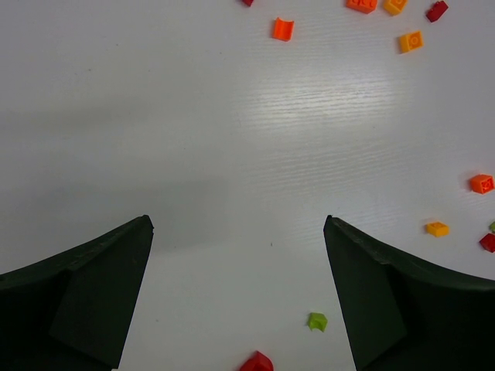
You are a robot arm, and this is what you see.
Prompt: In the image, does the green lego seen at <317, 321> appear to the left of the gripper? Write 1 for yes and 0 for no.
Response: 0

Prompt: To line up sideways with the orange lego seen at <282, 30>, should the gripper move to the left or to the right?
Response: right

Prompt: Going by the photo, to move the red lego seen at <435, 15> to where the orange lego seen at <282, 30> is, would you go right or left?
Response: left

